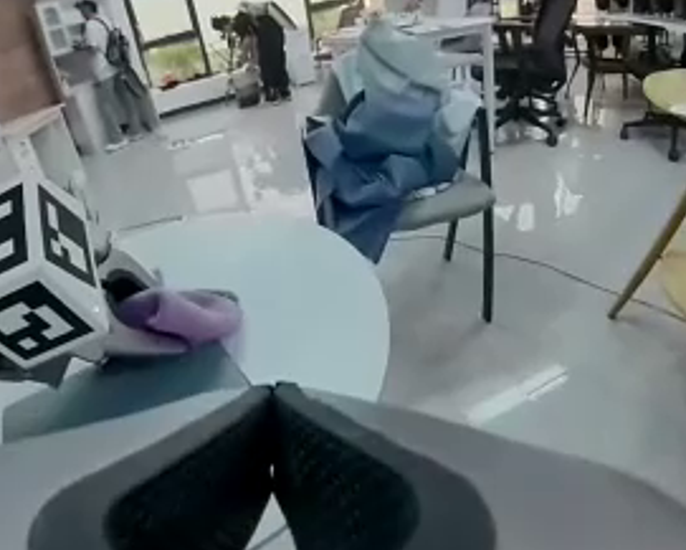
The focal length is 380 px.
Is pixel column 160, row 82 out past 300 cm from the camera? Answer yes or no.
yes
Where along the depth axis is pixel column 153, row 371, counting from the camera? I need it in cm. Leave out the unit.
31.0
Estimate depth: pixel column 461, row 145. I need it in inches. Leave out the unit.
39.9
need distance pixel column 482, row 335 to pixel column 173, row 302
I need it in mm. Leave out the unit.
1054
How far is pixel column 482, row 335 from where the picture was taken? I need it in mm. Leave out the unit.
1168
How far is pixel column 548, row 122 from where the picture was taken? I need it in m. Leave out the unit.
2.322
